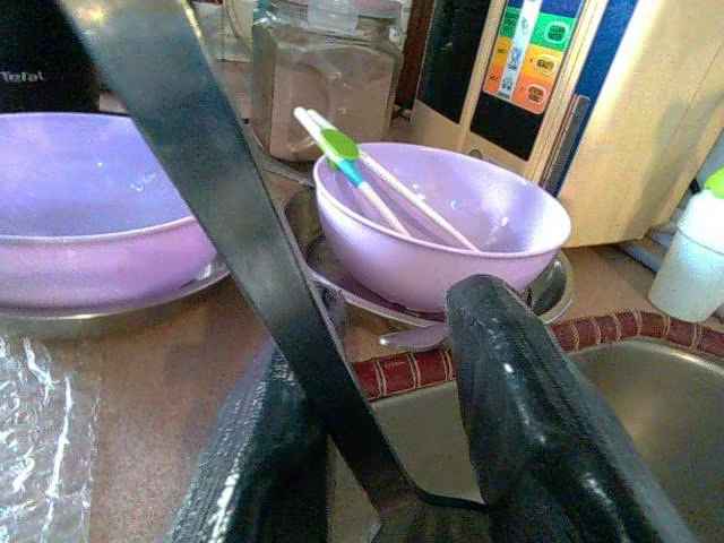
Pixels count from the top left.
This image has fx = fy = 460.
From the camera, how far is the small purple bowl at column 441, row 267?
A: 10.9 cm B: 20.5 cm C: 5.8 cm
B
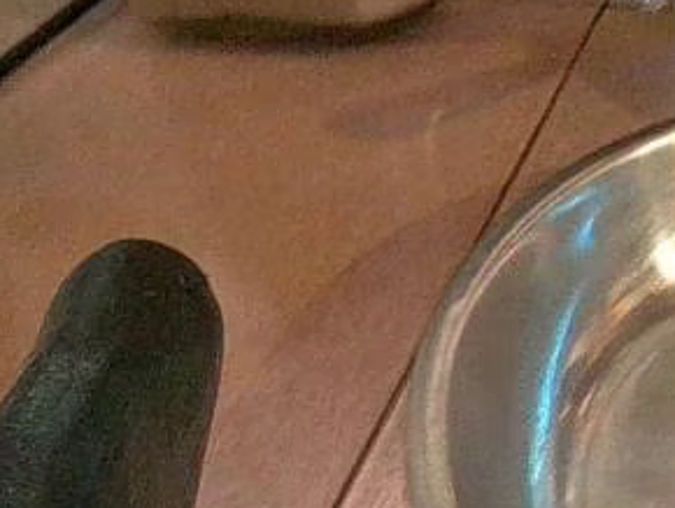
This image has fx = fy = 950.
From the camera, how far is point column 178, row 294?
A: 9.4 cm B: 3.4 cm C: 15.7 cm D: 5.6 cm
A
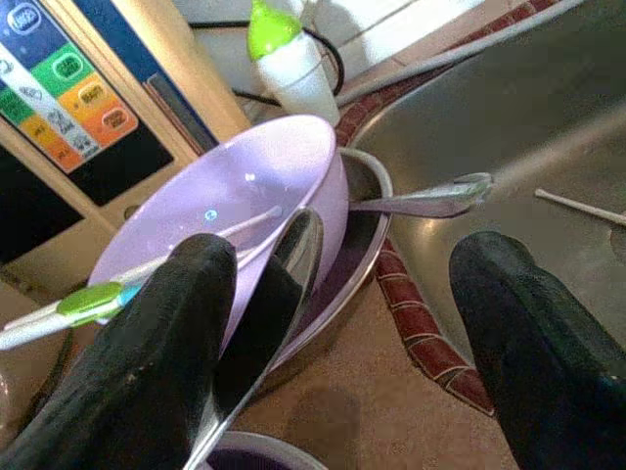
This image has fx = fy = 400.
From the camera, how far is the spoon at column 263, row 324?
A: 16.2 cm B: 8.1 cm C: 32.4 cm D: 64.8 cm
B
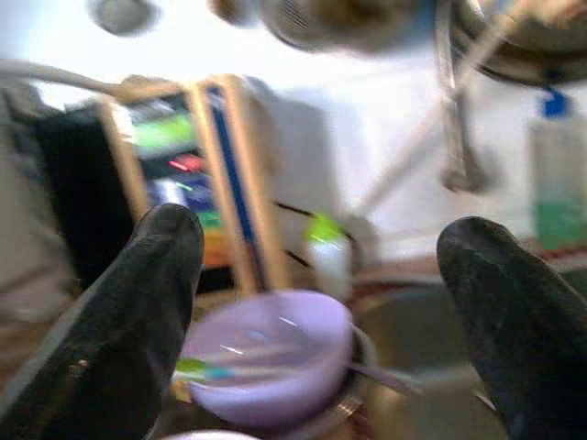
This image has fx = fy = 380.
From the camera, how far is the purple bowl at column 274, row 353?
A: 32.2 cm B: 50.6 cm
A
